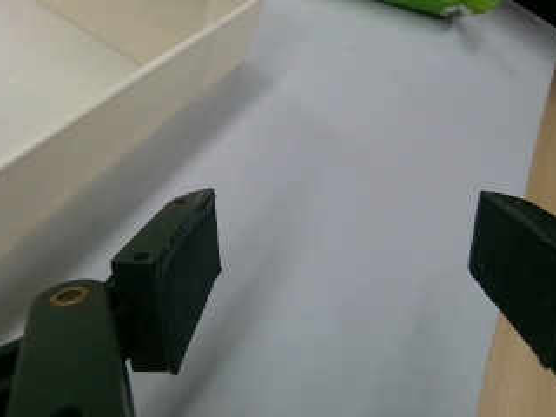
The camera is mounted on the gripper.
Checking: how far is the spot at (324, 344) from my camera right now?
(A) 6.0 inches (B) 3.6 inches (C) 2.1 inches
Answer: (A) 6.0 inches
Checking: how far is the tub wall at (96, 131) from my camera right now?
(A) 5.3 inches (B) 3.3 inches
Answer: (A) 5.3 inches
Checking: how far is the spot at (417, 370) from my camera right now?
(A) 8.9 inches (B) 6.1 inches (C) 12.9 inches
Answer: (B) 6.1 inches
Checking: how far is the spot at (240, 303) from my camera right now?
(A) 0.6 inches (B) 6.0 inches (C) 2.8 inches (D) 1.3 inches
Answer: (B) 6.0 inches
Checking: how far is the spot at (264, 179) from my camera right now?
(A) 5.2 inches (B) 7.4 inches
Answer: (B) 7.4 inches
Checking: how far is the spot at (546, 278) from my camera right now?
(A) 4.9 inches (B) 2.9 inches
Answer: (B) 2.9 inches
